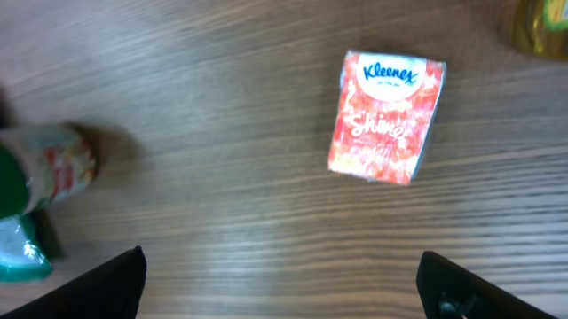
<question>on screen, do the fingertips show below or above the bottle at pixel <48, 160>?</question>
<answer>In the photo, the fingertips are below the bottle at pixel <48, 160>.</answer>
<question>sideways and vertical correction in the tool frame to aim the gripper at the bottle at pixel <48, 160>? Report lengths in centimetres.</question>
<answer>It's 18.1 centimeters to the left and 2.2 centimeters down in the gripper's frame.</answer>
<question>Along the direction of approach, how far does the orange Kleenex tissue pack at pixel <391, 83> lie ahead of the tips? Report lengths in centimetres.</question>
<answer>Roughly 9.2 centimeters ahead of the tips.</answer>
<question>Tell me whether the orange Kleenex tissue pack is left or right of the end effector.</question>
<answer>Right, judging by the image.</answer>
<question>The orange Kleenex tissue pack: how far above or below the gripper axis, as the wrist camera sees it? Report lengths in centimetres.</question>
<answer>4.3 centimeters up in the tool frame.</answer>
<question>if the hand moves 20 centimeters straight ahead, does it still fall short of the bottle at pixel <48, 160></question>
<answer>no</answer>
